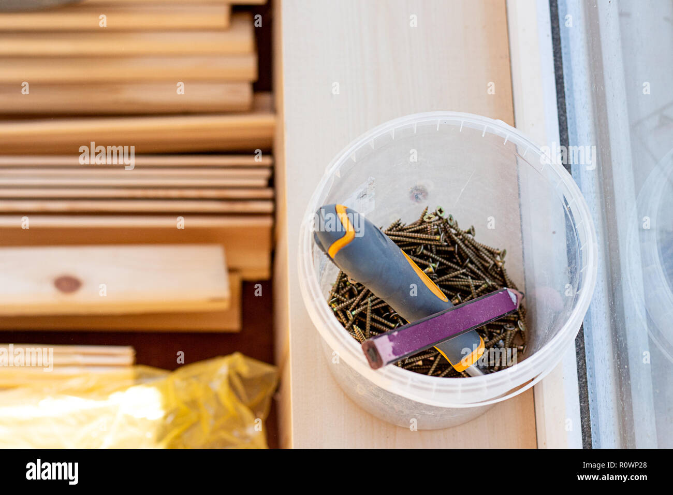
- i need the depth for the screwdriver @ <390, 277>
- ~52.0 centimeters
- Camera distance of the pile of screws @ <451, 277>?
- ~60.2 centimeters
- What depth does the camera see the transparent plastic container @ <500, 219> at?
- ~61.7 centimeters
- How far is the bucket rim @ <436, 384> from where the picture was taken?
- ~50.0 centimeters
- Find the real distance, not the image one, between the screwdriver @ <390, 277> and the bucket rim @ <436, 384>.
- ~7.0 centimeters
